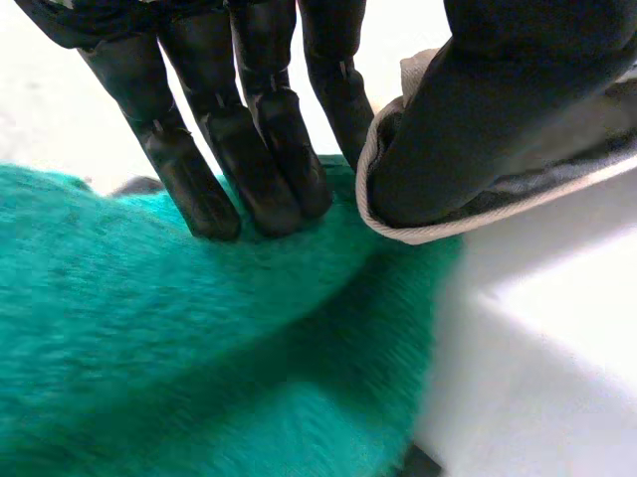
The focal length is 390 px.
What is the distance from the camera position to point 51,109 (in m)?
0.48

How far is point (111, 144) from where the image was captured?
20.51 inches

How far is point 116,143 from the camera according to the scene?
52.3 cm

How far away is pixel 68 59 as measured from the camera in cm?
48.0

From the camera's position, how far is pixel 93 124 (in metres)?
0.51

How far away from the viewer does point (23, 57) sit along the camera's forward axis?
0.46 m

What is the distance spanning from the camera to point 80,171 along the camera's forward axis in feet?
1.67
